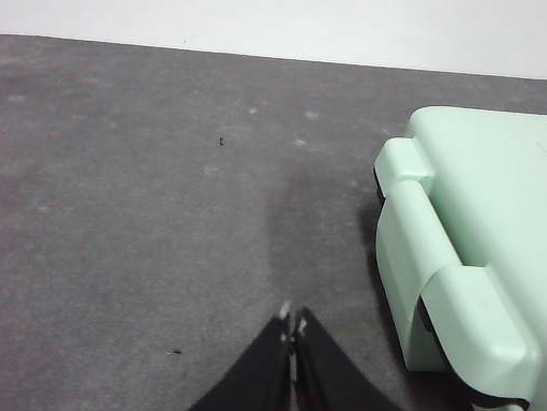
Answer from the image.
the spot at (30, 9) camera depth (mm)	642
the spot at (402, 306) or the spot at (9, 96) in front	spot at (402, 306)
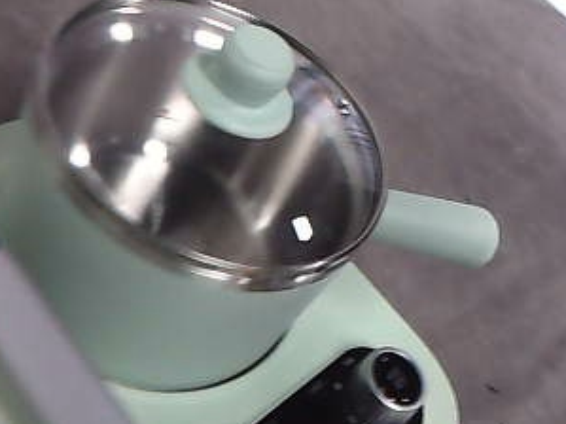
the spot at (197, 394) camera depth (mm)	383
the spot at (95, 377) or the spot at (500, 277) in front	spot at (95, 377)
